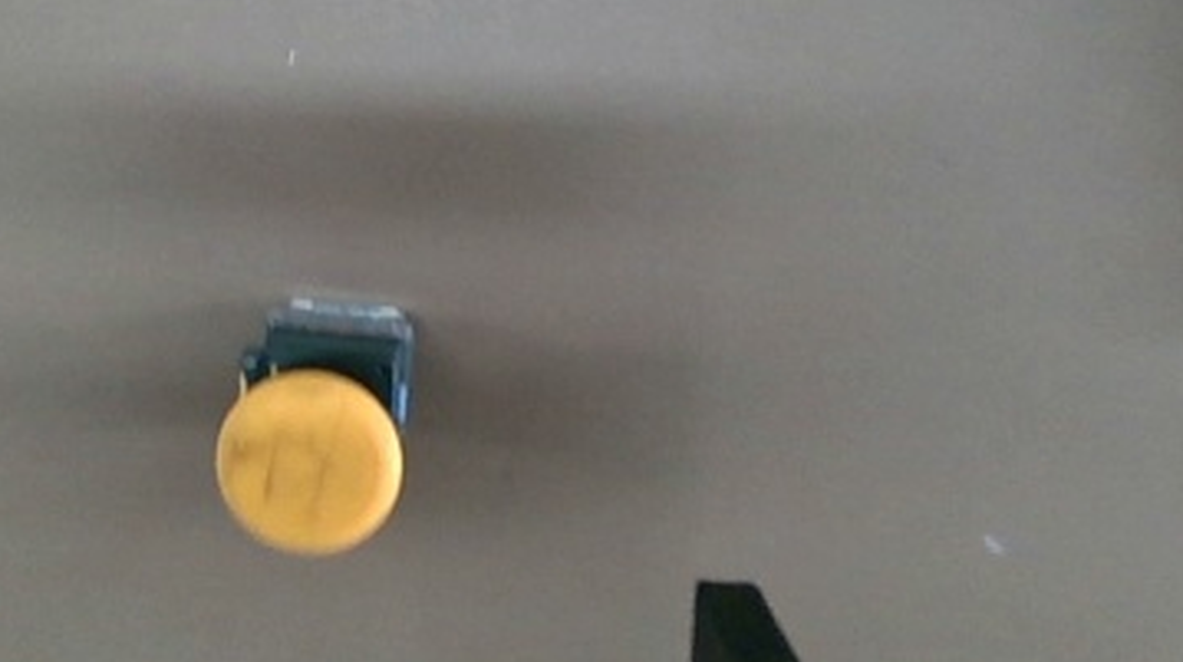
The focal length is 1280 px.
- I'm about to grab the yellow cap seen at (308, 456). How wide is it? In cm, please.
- 3.8 cm.
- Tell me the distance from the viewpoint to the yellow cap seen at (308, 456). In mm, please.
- 264 mm.
